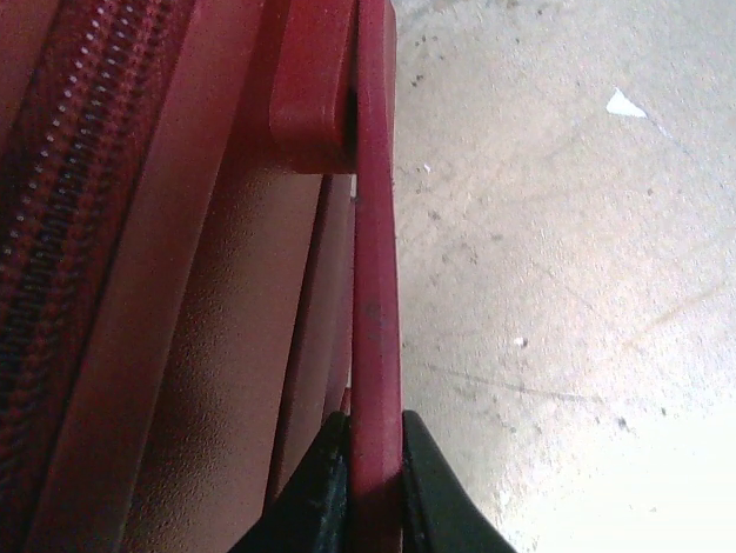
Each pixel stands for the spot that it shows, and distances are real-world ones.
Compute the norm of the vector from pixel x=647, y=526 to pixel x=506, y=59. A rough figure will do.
7 inches
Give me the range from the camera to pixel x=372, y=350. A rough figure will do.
3 inches
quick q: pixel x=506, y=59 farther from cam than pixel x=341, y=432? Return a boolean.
True
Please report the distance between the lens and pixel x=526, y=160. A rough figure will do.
7 inches
